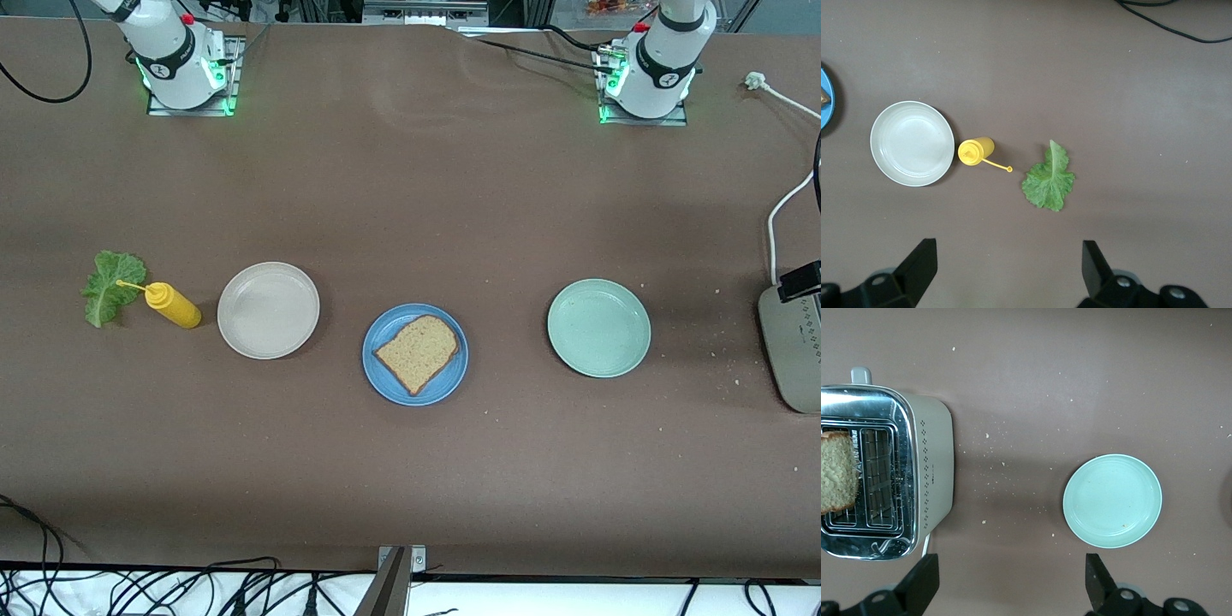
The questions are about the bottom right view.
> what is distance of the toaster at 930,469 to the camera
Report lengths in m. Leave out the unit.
0.380
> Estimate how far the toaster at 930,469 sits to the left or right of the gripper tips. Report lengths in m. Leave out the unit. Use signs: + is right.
-0.141
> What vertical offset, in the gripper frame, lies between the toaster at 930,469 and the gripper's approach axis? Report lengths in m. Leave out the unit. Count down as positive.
-0.036
